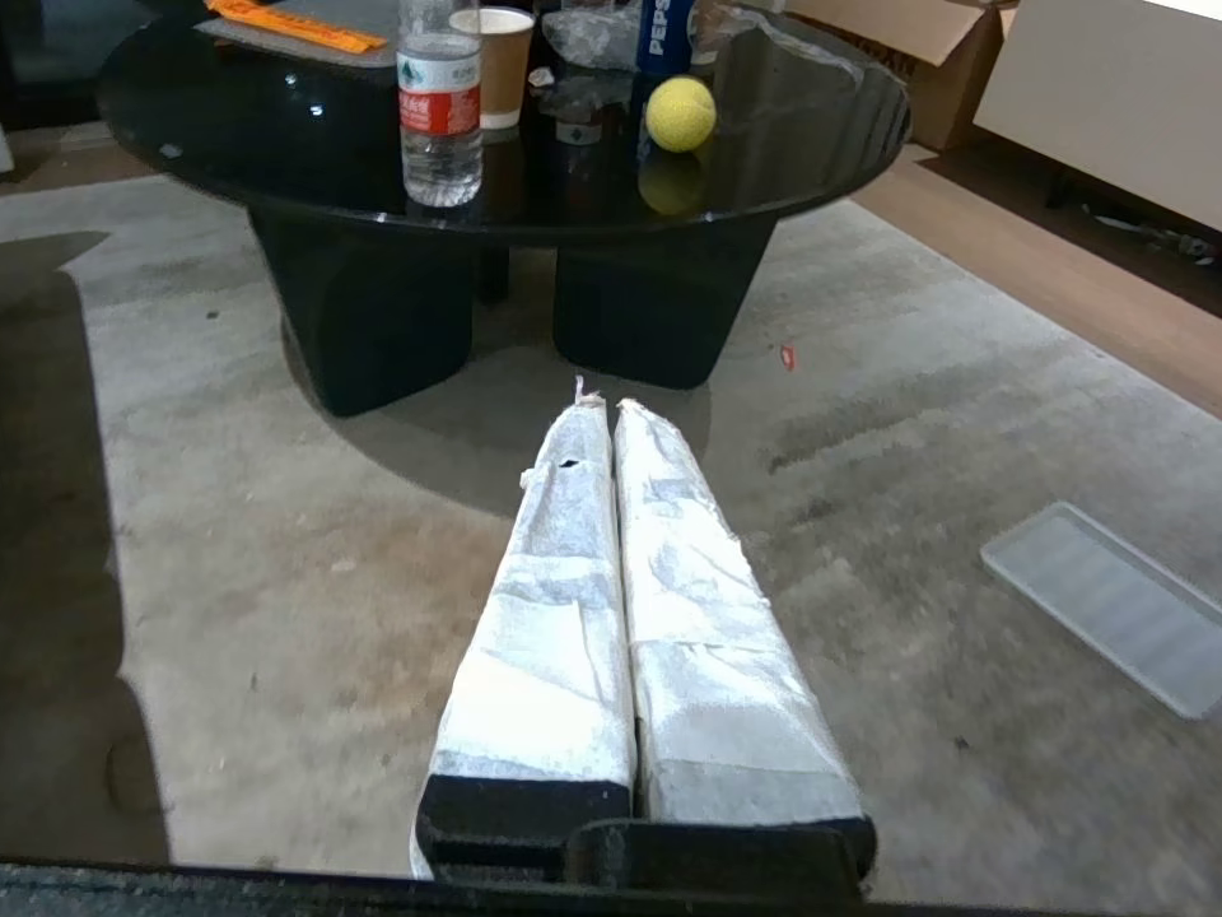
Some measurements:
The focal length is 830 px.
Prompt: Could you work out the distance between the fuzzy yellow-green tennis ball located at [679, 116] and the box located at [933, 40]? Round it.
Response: 1.5 m

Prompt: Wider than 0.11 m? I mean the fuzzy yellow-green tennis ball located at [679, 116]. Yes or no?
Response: no

